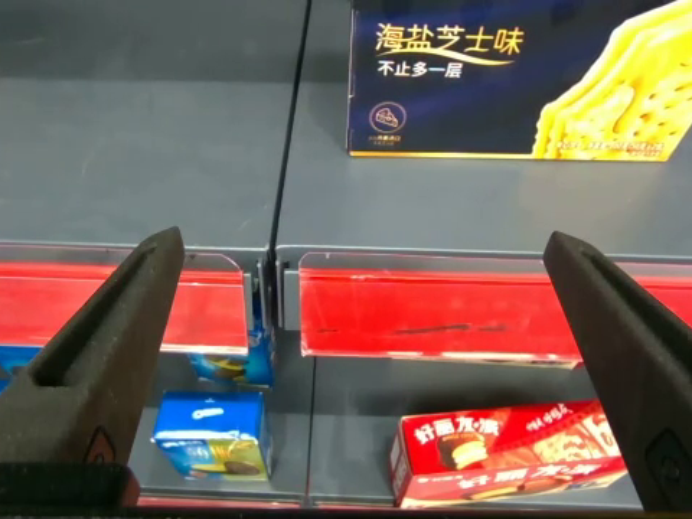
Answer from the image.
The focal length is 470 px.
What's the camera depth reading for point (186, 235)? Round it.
About 21 centimeters.
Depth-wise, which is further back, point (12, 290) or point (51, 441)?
Point (12, 290).
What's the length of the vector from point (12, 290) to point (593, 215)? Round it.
About 27 centimeters.
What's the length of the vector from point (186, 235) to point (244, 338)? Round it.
About 5 centimeters.
